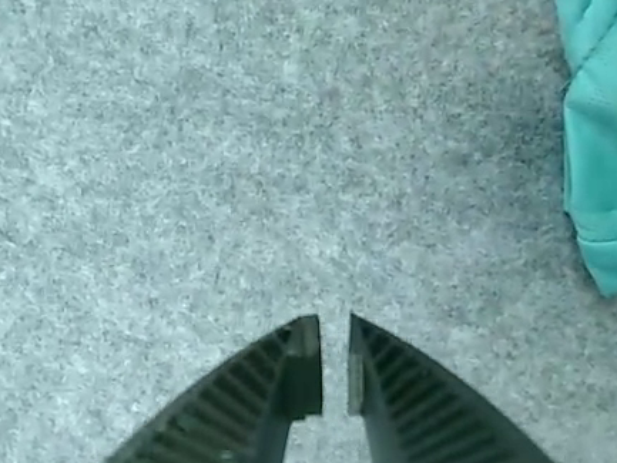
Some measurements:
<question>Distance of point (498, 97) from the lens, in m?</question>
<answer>0.184 metres.</answer>
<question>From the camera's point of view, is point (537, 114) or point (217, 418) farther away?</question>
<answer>Point (537, 114), I'd say.</answer>
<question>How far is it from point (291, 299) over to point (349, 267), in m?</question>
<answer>I'd say 0.022 metres.</answer>
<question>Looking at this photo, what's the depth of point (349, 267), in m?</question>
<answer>Roughly 0.203 metres.</answer>
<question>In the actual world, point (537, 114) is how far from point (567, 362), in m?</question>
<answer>Approximately 0.075 metres.</answer>
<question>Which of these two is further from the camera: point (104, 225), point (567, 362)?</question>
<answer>Point (104, 225) is the farther one.</answer>
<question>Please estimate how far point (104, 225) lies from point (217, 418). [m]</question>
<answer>Somewhere around 0.136 metres.</answer>
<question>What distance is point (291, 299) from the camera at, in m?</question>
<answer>Depth: 0.209 metres.</answer>
